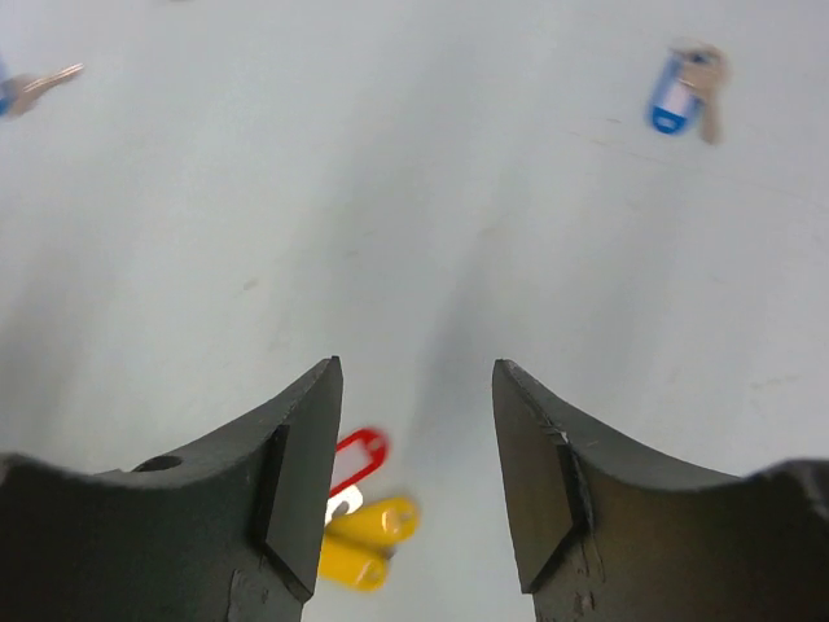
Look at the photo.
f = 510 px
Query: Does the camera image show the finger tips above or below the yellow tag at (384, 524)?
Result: Above
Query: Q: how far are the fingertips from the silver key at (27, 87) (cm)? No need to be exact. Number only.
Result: 33
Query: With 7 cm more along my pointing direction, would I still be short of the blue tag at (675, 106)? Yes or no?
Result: Yes
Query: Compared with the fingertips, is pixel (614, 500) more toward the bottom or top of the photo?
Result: Bottom
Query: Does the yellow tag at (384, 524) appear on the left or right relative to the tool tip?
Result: left
